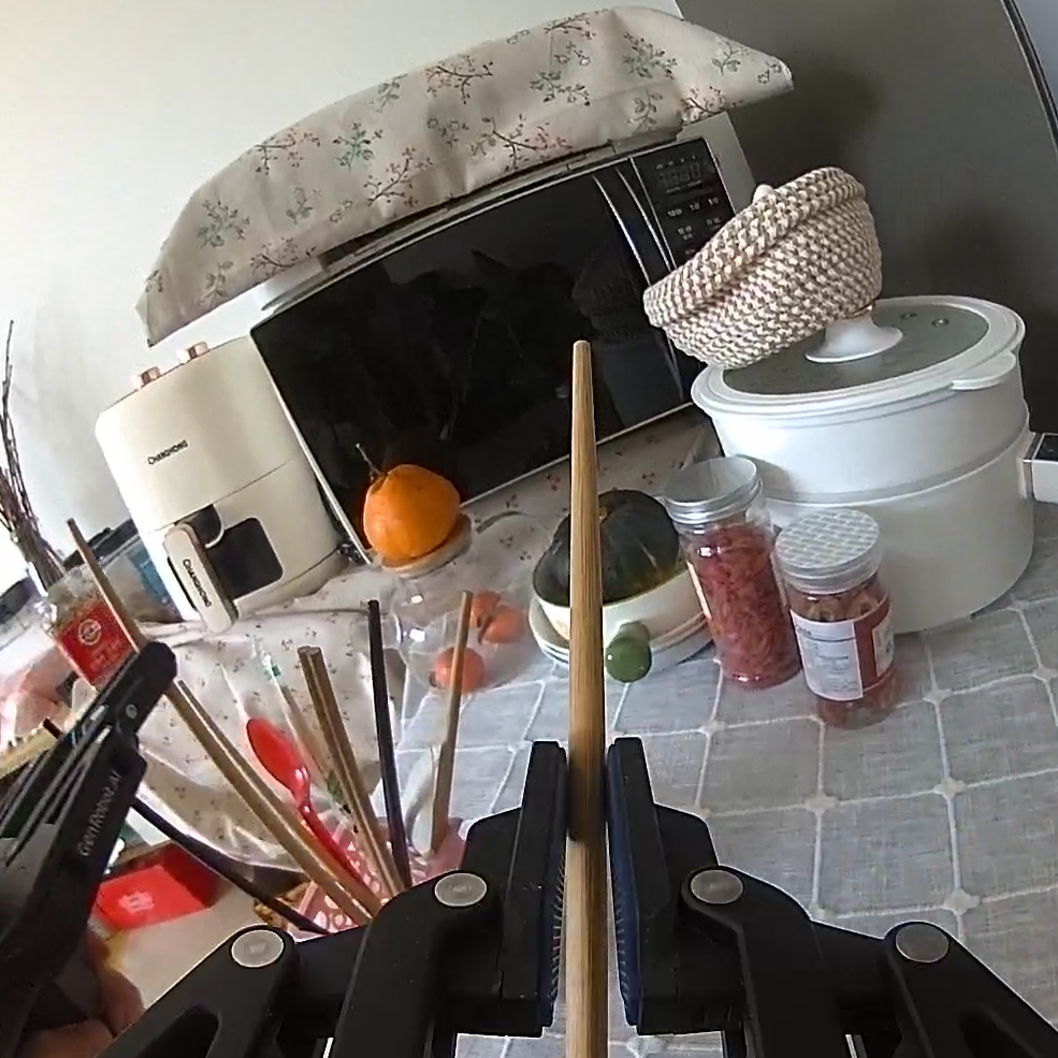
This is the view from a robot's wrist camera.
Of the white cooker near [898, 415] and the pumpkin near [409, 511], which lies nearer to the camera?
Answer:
the white cooker
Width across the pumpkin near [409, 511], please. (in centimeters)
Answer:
7.2 cm
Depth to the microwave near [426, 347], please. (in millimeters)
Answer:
533 mm
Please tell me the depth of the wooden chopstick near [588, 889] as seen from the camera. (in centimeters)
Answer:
10.8 cm
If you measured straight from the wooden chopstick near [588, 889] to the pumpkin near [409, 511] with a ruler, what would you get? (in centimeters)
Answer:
41.3 cm
